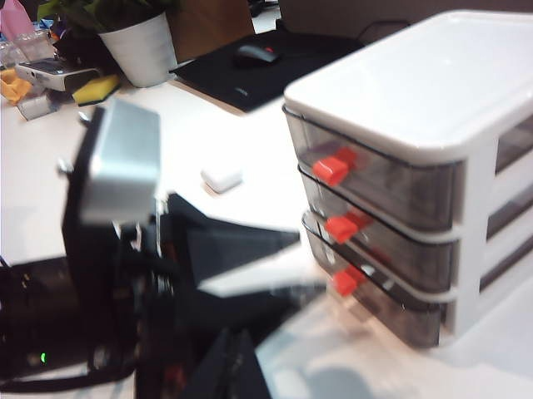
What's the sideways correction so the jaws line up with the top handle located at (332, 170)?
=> right 1.6 inches
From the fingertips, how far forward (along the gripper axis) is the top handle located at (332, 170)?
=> 5.1 inches
